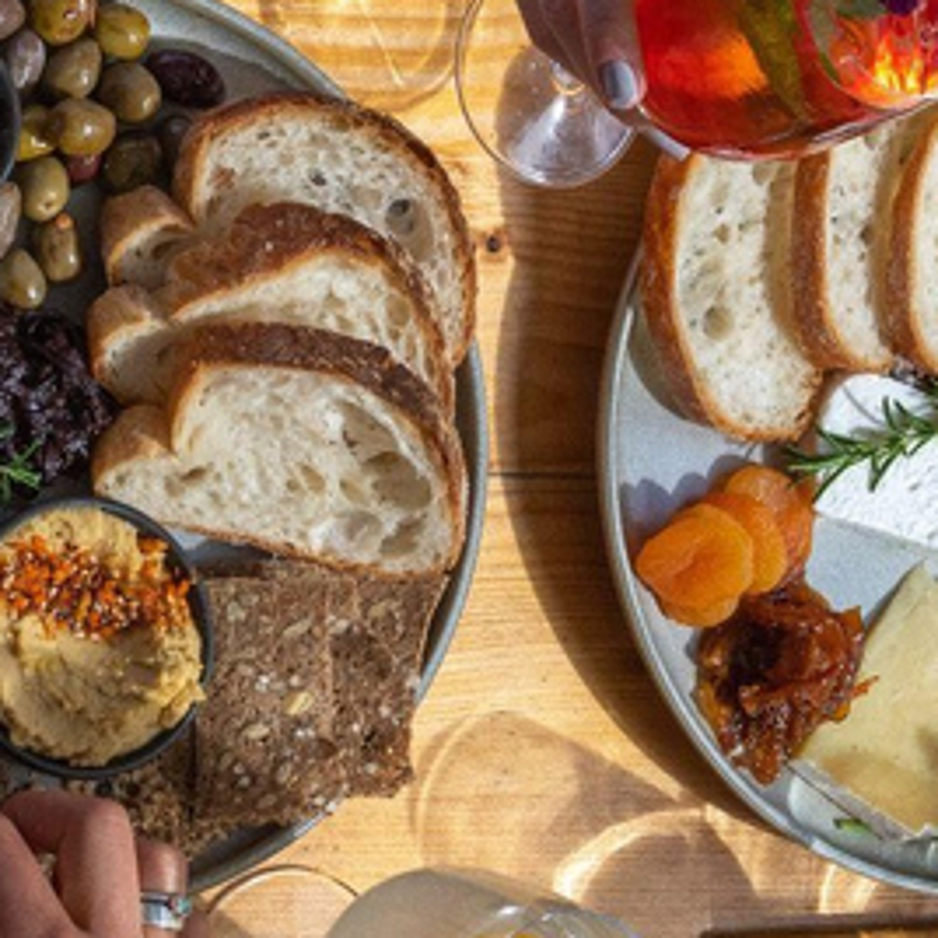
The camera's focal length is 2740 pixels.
What's the depth to the charcuterie platter at pixel [43, 414]?
1. 57.6 cm 2. 129.0 cm 3. 86.2 cm
=> 3.
Depth reading at the wine glass at pixel [754, 29]?
1. 78.1 cm 2. 560.0 cm 3. 150.6 cm 4. 290.4 cm
=> 1.
Give me the depth of the rustic bread slice at pixel [295, 453].
1. 203.8 cm 2. 89.4 cm 3. 135.0 cm 4. 59.2 cm
=> 2.
Give an estimate of the distance between the charcuterie platter at pixel [43, 414] and the wine glass at pixel [754, 29].
1. 5.6 cm 2. 12.0 cm 3. 25.4 cm
=> 3.
